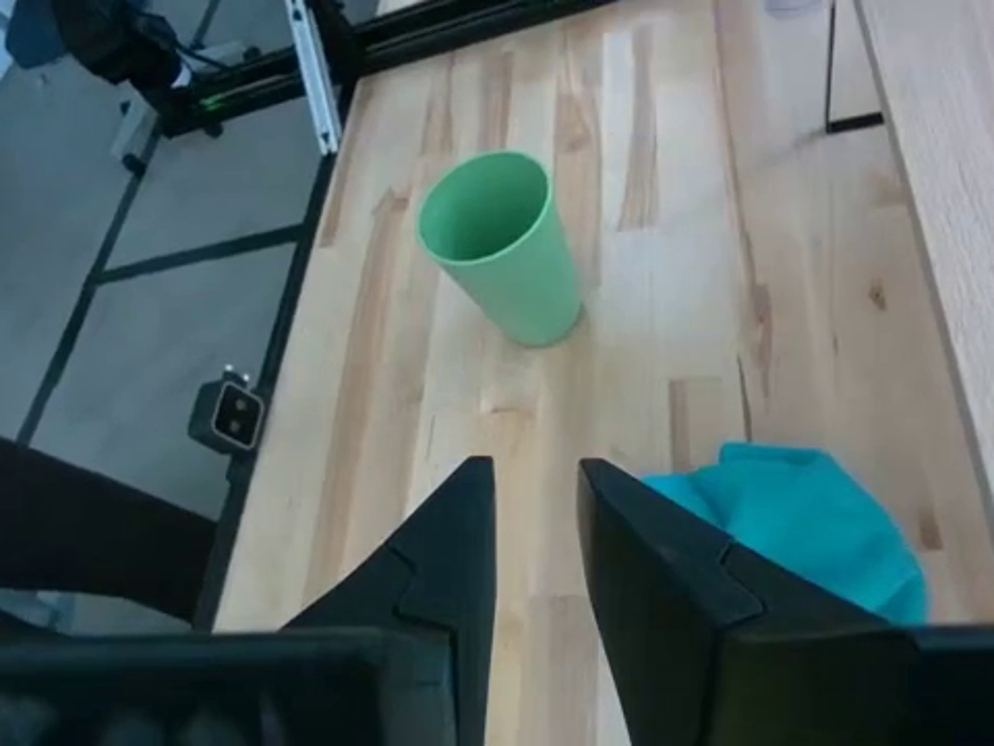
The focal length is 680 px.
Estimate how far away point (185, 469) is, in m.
1.72
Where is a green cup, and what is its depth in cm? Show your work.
Position in the image: (487, 220)
Edges: (449, 171), (579, 310)
Size in the image = sqrt((579 - 449)^2 + (310 - 171)^2) = 190 px
True size: about 12.9 cm
Distance from the camera = focal length * true size / size in the image = 680 * 12.9 / 190 = 46.2 cm
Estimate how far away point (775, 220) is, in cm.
45.9
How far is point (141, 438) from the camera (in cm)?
184.0
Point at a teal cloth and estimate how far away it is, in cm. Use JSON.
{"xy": [777, 496], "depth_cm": 32.2}
